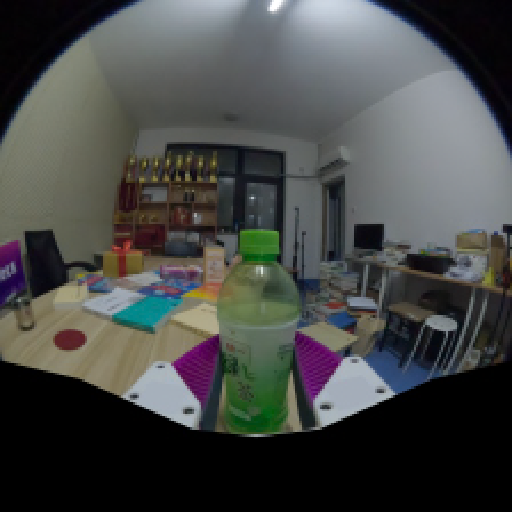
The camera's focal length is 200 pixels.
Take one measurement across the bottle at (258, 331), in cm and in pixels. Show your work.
Physical size ~ 4.4 cm
Edges: (220, 331), (296, 331)
Apparent size = 296 - 220 = 76 px
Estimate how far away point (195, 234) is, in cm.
311.5
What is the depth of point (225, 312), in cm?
10.9
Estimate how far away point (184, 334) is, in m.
0.379
